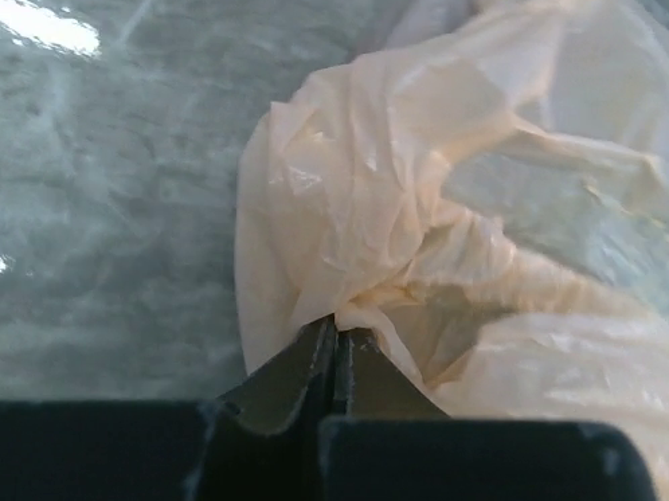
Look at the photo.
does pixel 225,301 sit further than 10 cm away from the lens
Yes.
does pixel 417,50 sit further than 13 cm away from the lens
Yes.
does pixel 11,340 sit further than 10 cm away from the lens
Yes.
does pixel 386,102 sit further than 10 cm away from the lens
Yes.
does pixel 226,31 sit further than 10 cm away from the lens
Yes.
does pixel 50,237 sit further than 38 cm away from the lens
No.
